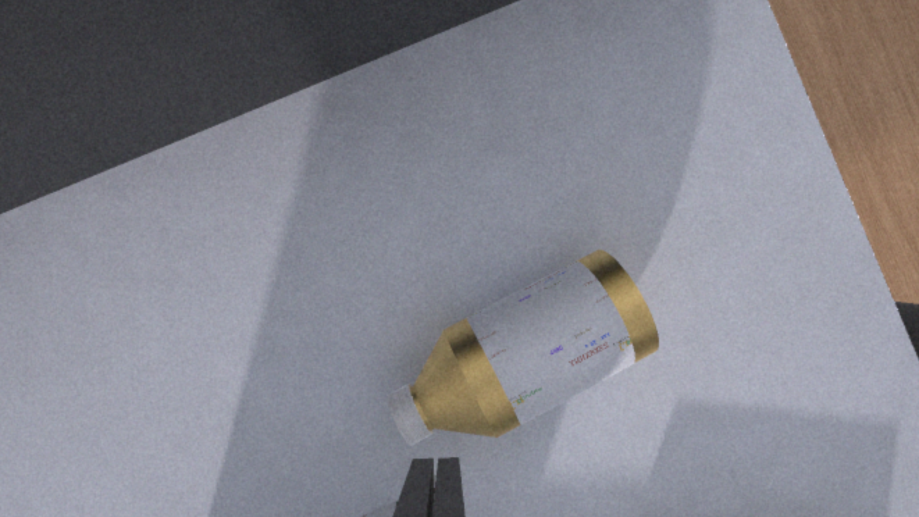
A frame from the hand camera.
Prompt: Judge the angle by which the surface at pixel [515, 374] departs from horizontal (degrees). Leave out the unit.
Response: 2

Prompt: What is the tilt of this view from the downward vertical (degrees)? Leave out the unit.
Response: 4

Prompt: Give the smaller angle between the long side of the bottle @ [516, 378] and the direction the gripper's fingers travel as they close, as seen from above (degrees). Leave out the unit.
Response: 25

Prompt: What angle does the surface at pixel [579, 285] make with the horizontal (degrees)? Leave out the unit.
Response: 48

